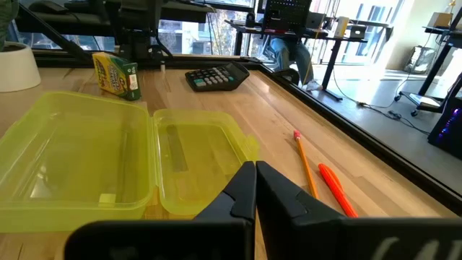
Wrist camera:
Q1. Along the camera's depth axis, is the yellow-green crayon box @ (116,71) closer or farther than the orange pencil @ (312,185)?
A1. farther

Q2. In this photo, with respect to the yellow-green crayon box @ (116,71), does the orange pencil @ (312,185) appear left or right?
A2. right

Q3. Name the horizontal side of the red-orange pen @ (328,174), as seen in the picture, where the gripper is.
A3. left

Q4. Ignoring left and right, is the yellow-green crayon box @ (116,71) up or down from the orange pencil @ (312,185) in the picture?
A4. up

